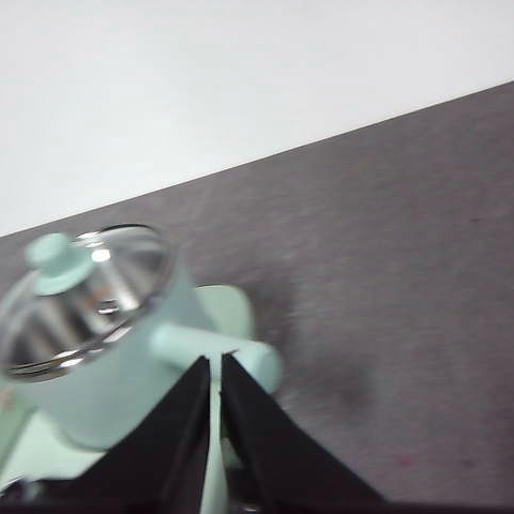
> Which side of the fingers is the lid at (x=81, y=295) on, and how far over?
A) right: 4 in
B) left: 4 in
B
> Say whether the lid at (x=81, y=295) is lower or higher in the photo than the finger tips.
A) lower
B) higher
B
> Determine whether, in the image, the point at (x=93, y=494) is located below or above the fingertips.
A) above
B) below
B
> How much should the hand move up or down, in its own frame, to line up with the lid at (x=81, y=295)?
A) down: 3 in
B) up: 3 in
A
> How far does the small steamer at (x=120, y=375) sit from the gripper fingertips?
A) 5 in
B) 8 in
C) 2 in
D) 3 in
B
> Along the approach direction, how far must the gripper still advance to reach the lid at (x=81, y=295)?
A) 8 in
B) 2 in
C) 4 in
A
